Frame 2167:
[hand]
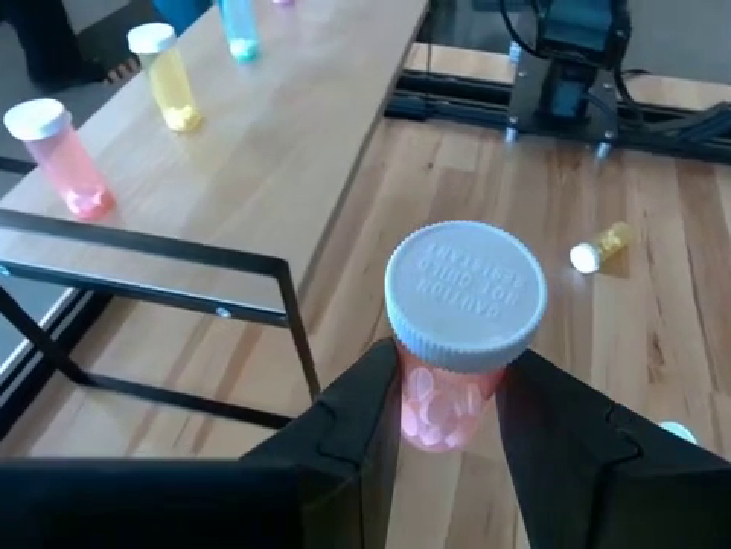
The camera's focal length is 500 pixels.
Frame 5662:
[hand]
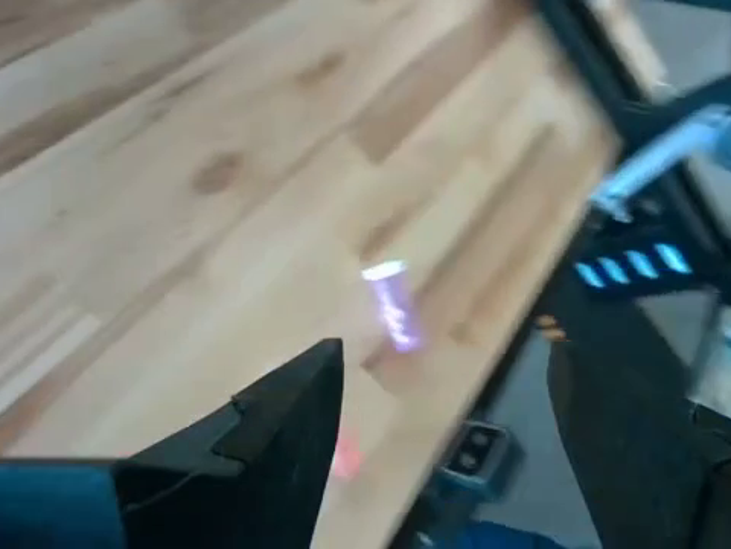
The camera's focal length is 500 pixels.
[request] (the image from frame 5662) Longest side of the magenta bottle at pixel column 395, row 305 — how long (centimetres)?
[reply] Roughly 7.2 centimeters.
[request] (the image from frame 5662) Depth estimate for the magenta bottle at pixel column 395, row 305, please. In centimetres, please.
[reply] It's 37.2 centimeters away.
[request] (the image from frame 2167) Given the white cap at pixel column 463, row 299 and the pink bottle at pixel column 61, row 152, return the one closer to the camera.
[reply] Should be the white cap.
